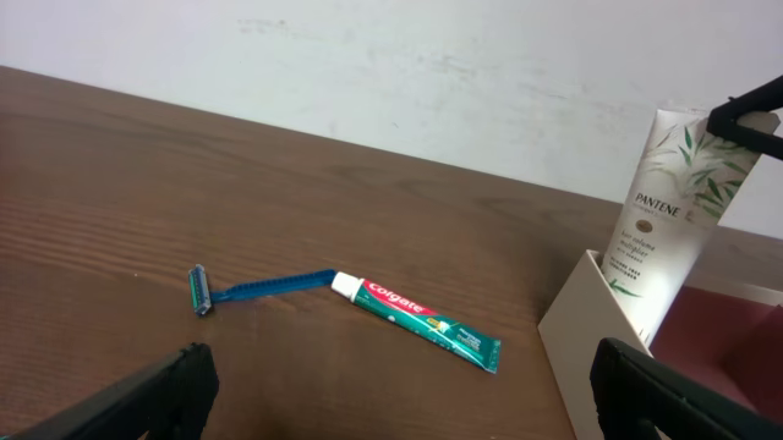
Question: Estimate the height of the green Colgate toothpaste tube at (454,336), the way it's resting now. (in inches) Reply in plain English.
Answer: The green Colgate toothpaste tube at (454,336) rises 0.8 in from the table.

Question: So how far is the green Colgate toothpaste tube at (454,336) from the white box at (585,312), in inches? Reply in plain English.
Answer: The distance from the green Colgate toothpaste tube at (454,336) to the white box at (585,312) is 4.0 in.

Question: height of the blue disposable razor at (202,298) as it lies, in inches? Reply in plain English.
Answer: The blue disposable razor at (202,298) stands 0.7 in high.

